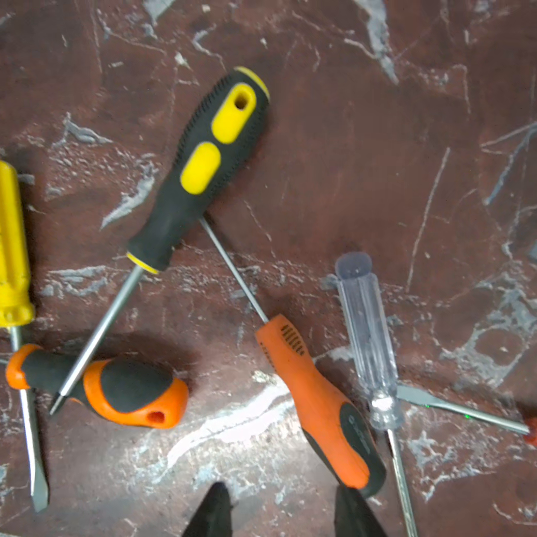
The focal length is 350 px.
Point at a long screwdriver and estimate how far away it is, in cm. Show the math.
Location: (225, 126)
Edges: (53, 413), (256, 75)
Apparent size = √((256 − 53)² + (413 − 75)²) = 394 px
Physical size ≈ 15.5 cm
Depth = focal length × physical size ÷ apparent size = 350 × 15.5 ÷ 394 = 13.8 cm
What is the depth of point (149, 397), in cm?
15.0
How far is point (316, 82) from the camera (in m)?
0.15
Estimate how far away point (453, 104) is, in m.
0.15
